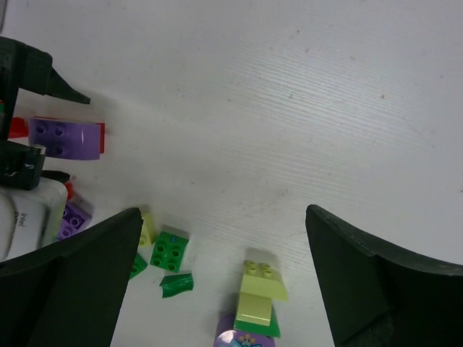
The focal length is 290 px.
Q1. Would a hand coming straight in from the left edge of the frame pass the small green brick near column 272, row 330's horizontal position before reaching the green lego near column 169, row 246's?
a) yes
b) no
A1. b

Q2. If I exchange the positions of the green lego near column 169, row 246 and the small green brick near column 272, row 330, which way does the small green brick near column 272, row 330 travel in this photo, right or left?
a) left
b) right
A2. a

